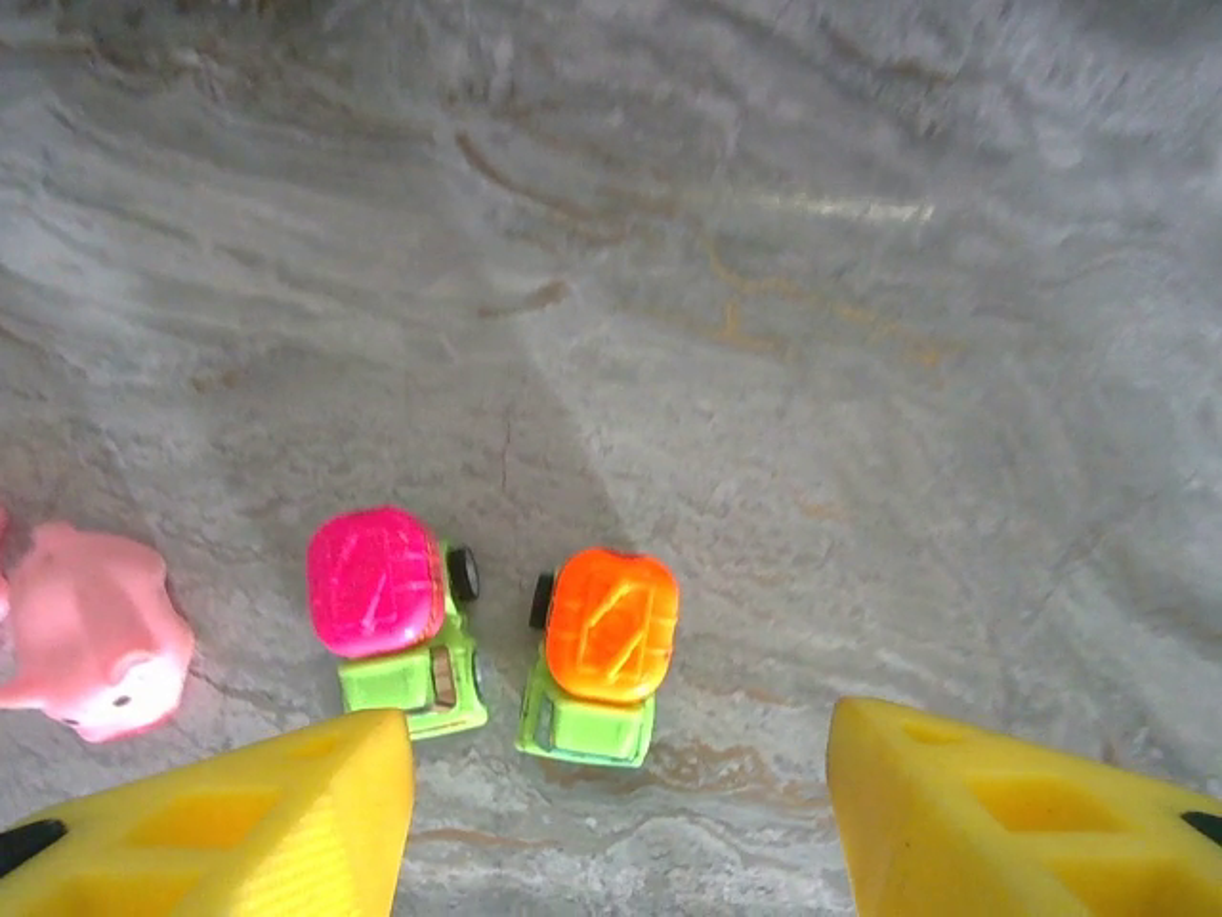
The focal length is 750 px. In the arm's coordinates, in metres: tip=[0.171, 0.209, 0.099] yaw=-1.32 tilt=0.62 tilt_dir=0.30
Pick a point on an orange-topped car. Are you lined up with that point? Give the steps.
Orange-topped car: pixel (608, 650)
Where the gripper would land, going straight down: (629, 688)
Gap right in the image ≈ -0.003 m
Gap up in the image ≈ 0.007 m
Image right, in the arm's axes = (cos(yaw), sin(yaw)) = (cos(-1.32), sin(-1.32)) = (0.248, -0.969)
Image up, in the arm's axes = (-sin(yaw), cos(yaw)) = (0.969, 0.248)
Move = gap right * image right + gap up * image up = -0.003 * (0.248, -0.969) + 0.007 * (0.969, 0.248) = (0.006, 0.005) m
Target = tip + move = (0.171, 0.209) + (0.006, 0.005) = (0.177, 0.214) m
Length of the move = sqrt(0.006^2 + 0.005^2) = 0.008 m
Lined up (within 0.02 m)? 0.008 < 0.02, so yes
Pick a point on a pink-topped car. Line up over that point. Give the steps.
Pink-topped car: pixel (392, 612)
Where the gripper would land, going straight down: (629, 688)
Gap right in the image ≈ -0.046 m
Gap up in the image ≈ 0.015 m
Image right, in the arm's axes = (cos(yaw), sin(yaw)) = (cos(-1.32), sin(-1.32)) = (0.248, -0.969)
Image up, in the arm's axes = (-sin(yaw), cos(yaw)) = (0.969, 0.248)
Move = gap right * image right + gap up * image up = -0.046 * (0.248, -0.969) + 0.015 * (0.969, 0.248) = (0.003, 0.048) m
Target = tip + move = (0.171, 0.209) + (0.003, 0.048) = (0.174, 0.257) m
Length of the move = sqrt(0.003^2 + 0.048^2) = 0.048 m
Lined up to begin with (within 0.02 m)? 0.048 >= 0.02, so no
